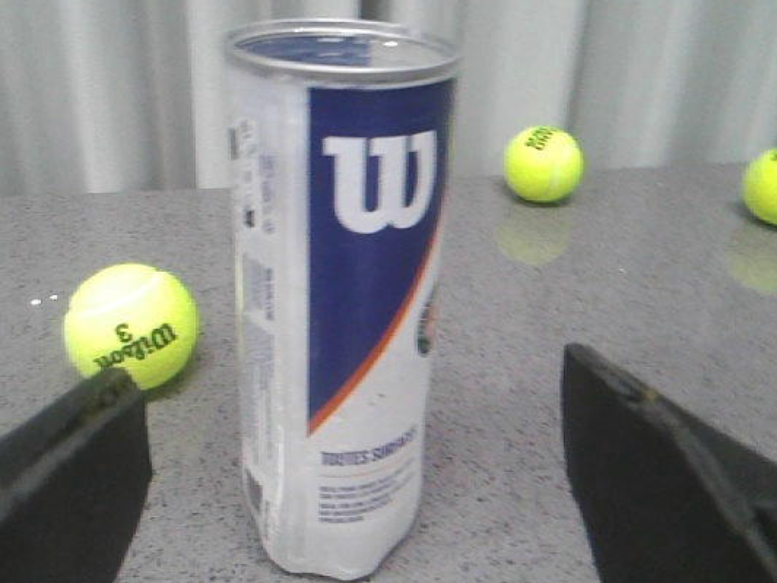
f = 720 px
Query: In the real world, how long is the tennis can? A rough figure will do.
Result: about 21 cm
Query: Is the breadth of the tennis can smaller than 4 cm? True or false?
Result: false
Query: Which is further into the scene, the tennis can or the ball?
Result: the ball
